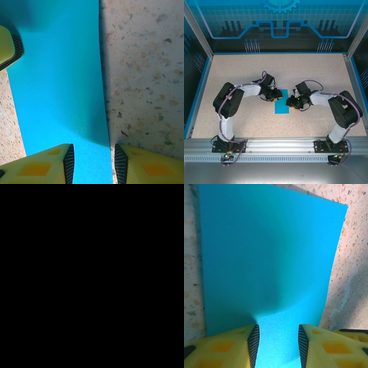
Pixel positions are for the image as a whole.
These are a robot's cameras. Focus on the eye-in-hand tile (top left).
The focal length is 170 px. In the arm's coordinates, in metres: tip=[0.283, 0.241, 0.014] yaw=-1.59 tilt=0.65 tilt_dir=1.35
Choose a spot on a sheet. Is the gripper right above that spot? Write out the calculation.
Sheet: pixel (56, 68)
Going straight down, the gripper lands at: (102, 145)
Offset right in the image ≈ -0.032 m
Offset up in the image ≈ 0.040 m
Image right, in the arm's axes = (cos(yaw), sin(yaw)) = (cos(-1.59), sin(-1.59)) = (-0.019, -1.000)
Image up, in the arm's axes = (-sin(yaw), cos(yaw)) = (1.000, -0.019)
Move = offset right × image right + offset up × image up = -0.032 × (-0.019, -1.000) + 0.040 × (1.000, -0.019) = (0.041, 0.031) m
Target = tip + move = (0.283, 0.241) + (0.041, 0.031) = (0.324, 0.272) m
Length of the move = √(0.041² + 0.031²) = 0.051 m
Lined up (within 0.02 m)? 0.051 ≥ 0.02, so no
